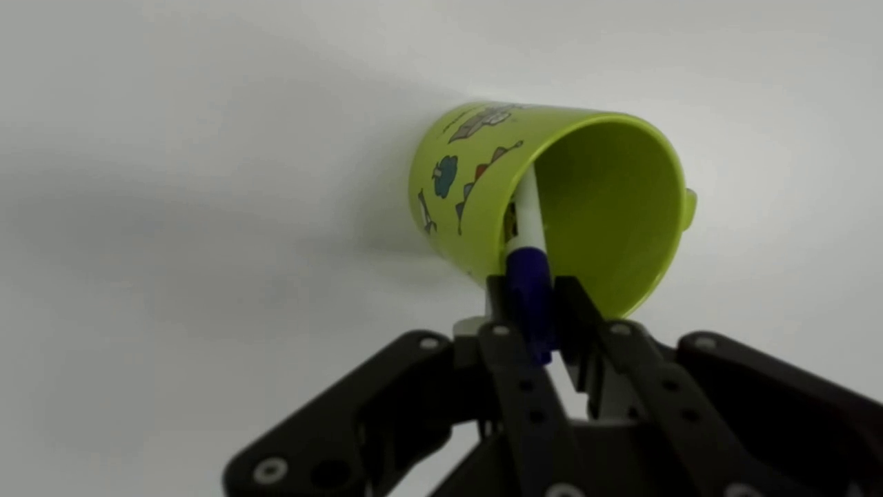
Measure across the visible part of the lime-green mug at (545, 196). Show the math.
Actual size ≈ 11.6 cm
Edges: (413, 162), (680, 232)
Apparent size = sqrt((680 - 413)^2 + (232 - 162)^2) = 276 px
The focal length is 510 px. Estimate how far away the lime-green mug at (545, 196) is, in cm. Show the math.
Depth = focal length * actual size / apparent size = 510 * 11.6 / 276 = 21.4 cm
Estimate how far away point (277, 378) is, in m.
0.250
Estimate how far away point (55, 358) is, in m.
0.210
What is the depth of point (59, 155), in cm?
18.9
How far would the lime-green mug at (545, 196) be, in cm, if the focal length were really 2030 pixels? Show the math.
Depth = focal length * actual size / apparent size = 2030 * 11.6 / 276 = 85.3 cm
